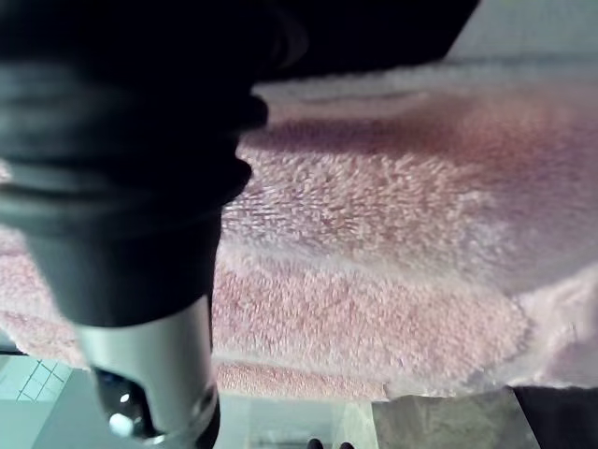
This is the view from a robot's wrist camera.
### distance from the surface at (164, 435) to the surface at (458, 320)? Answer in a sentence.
The surface at (164, 435) and the surface at (458, 320) sit about 14 cm from each other.

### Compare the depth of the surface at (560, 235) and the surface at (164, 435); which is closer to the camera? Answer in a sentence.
Between the surface at (560, 235) and the surface at (164, 435), the lens is nearest to the surface at (164, 435).

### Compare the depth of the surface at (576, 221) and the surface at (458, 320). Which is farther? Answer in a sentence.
Looking at the surface at (576, 221) and the surface at (458, 320), the one further back is the surface at (458, 320).

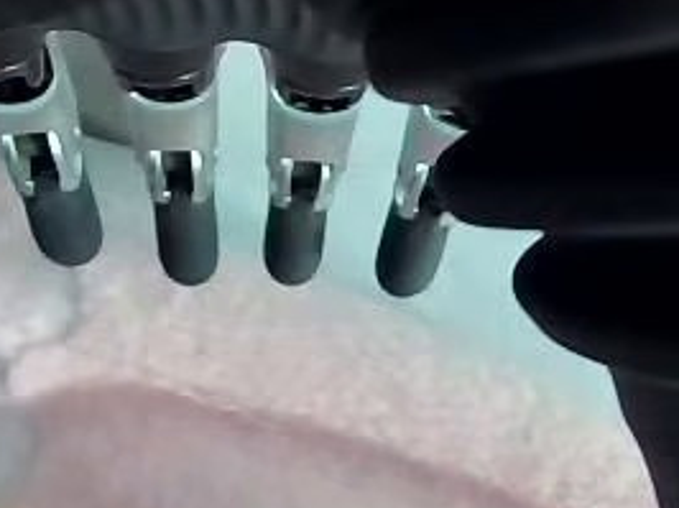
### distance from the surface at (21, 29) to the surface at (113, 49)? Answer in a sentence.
The surface at (21, 29) and the surface at (113, 49) sit about 1 cm from each other.

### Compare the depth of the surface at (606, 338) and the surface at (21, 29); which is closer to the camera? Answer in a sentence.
Between the surface at (606, 338) and the surface at (21, 29), the lens is nearest to the surface at (606, 338).

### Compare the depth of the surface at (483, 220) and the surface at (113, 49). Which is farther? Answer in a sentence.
Looking at the surface at (483, 220) and the surface at (113, 49), the one further back is the surface at (113, 49).

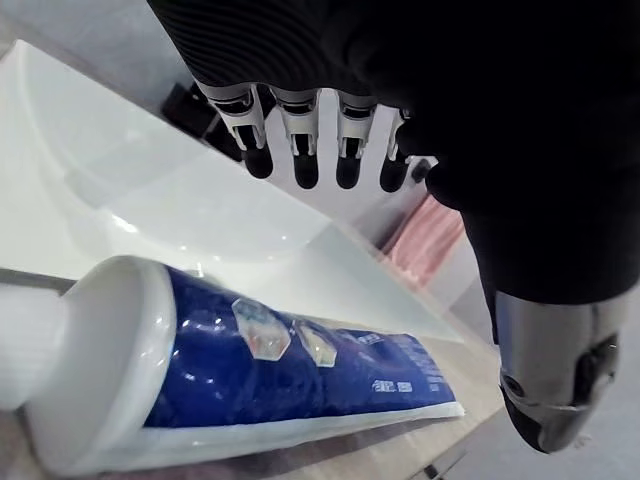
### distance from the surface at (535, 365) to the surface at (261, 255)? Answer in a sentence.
The surface at (535, 365) and the surface at (261, 255) sit about 42 cm from each other.

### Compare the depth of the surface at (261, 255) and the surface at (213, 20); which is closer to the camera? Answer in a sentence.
Between the surface at (261, 255) and the surface at (213, 20), the lens is nearest to the surface at (213, 20).

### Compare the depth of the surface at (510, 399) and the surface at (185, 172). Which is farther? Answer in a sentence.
Looking at the surface at (510, 399) and the surface at (185, 172), the one further back is the surface at (185, 172).

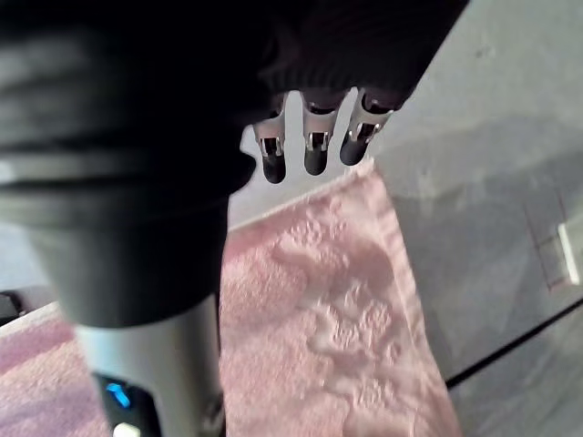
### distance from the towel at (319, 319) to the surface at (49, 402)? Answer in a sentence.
The towel at (319, 319) and the surface at (49, 402) sit about 26 cm from each other.

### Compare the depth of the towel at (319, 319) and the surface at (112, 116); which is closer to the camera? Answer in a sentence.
Between the towel at (319, 319) and the surface at (112, 116), the lens is nearest to the surface at (112, 116).

